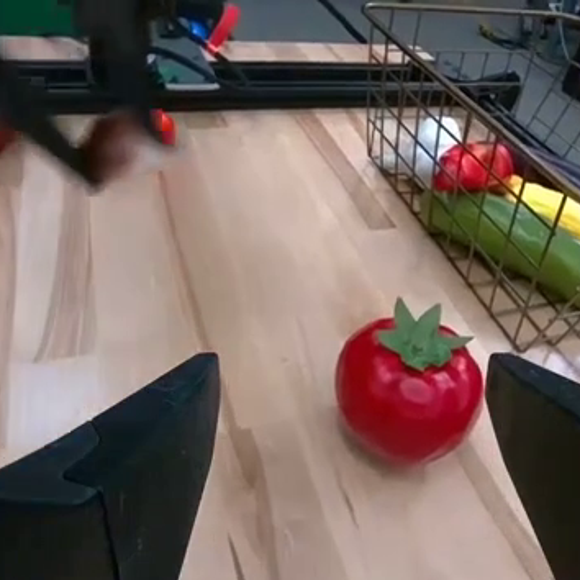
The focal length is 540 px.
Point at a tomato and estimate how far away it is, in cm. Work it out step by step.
Pixel: (408, 379)
Opposite edges: (365, 327), (454, 446)
Span in pixels = sqrt((454 - 365)**2 + (446 - 327)**2) = 149 px
True span ~ 6.6 cm
Distance = focal length * true span / span in pixels = 540 * 6.6 / 149 = 23.9 cm
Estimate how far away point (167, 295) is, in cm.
32.5
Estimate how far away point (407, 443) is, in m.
0.23
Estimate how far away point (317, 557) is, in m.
0.23
